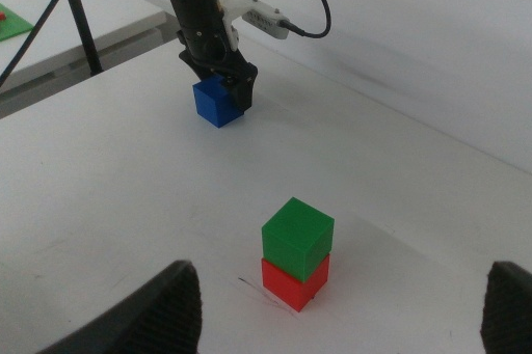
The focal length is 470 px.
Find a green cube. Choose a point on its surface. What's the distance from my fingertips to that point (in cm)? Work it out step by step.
Where the fingertips would meet: at (346, 291), depth ≈ 11.9 cm
Green cube: at (297, 230), depth ≈ 43.2 cm
Ahead = object depth − fingertip depth = 43.2 − 11.9 = 31.3 cm
Right of the fingertips ≈ -2.7 cm
Down from the fingertips ≈ 2.8 cm
Straight-line distance = √(ahead² + right² + down²) = √(31.3² + (-2.7)² + 2.8²) = 31.5 cm
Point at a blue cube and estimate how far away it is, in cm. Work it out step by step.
Location: (214, 105)
Edge pixels: (202, 81), (227, 123)
Apparent size = √((227 − 202)² + (123 − 81)²) = 49 px
Physical size ≈ 6.8 cm
Depth = focal length × physical size ÷ apparent size = 470 × 6.8 ÷ 49 = 65.2 cm
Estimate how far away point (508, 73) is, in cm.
59.0
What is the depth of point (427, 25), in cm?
62.8
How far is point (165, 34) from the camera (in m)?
0.971
